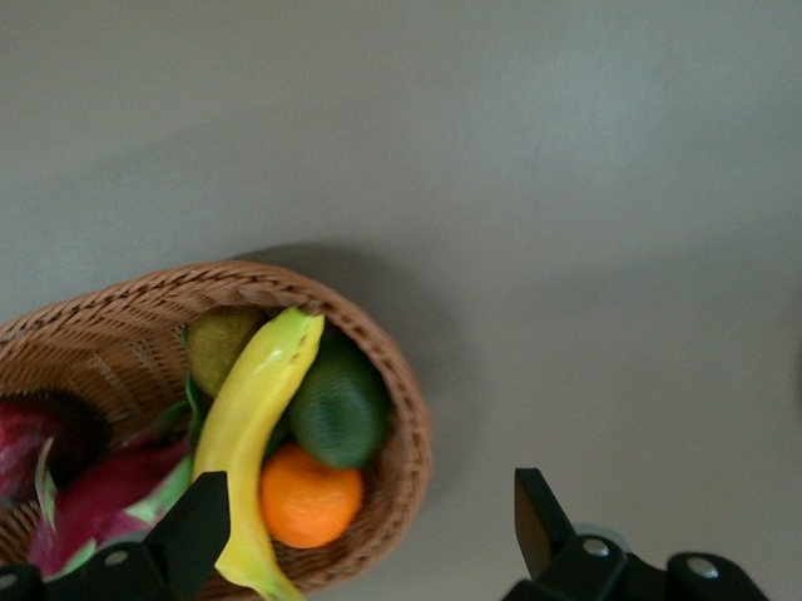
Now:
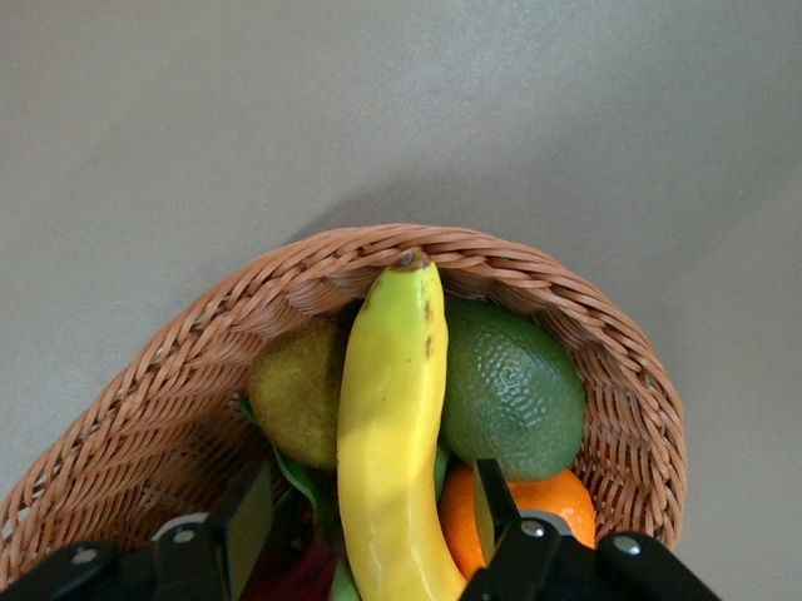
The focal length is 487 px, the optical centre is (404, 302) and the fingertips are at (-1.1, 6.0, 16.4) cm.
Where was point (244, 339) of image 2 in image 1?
[203, 298]
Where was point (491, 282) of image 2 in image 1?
[356, 341]
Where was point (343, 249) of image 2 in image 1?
[282, 282]
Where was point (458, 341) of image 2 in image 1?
[321, 363]
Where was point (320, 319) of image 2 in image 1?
[255, 308]
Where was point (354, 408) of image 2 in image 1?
[240, 371]
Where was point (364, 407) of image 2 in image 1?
[245, 373]
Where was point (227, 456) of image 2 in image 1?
[157, 360]
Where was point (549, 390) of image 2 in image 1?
[356, 417]
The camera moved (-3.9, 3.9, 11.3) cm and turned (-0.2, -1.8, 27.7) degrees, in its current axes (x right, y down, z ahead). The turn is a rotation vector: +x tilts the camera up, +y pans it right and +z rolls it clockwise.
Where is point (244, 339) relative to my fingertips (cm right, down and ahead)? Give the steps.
Match in image 1: (203, 298)
Lens distortion: small
With the camera's turn undone = (203, 298) rotated by (0.2, 1.8, -27.7) degrees = (241, 386)
Disparity in y = 386 - 339 = 47 px
Pixels from centre = 386 - 302 = 84 px
Depth = (focal length × move down - pixels from centre × move ahead) / disparity = (487 × 3.9 - 84 × 11.3) / 47 = (1899.3 - 949.2) / 47 = 950.1 / 47 = 20.2 cm
Right of the camera = (x - centre x) × depth / focal length = (244 - 404) × 20.2 / 487 = -6.6 cm
Down from the camera = (y - centre y) × depth / focal length = (339 - 302) × 20.2 / 487 = 1.5 cm
From the fingertips = (right, down, depth) - fingertips = (-6.6, 1.5, 20.2) - (-1.1, 6.0, 16.4) = (-5.5, -4.5, 3.8) cm
Between the fingers? no
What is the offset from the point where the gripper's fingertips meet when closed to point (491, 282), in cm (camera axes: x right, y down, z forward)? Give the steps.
Match in image 1: (356, 341)
Lens distortion: small
With the camera's turn undone = (356, 341) rotated by (0.2, 1.8, -27.7) degrees = (394, 353)
Disparity in x = 394 - 491 = -97 px
Pixels from centre = 394 - 404 = -10 px
Depth = (focal length × move right - pixels from centre × move ahead) / disparity = (487 × (-3.9) - (-10) × 11.3) / (-97) = (-1899.3 - (-113)) / (-97) = -1786.3 / (-97) = 18.4 cm
Right of the camera = (x - centre x) × depth / focal length = (491 - 404) × 18.4 / 487 = 3.3 cm
Down from the camera = (y - centre y) × depth / focal length = (282 - 302) × 18.4 / 487 = -0.8 cm
From the fingertips = (right, down, depth) - fingertips = (3.3, -0.8, 18.4) - (-1.1, 6.0, 16.4) = (4.4, -6.8, 2.0) cm
Between the fingers? no
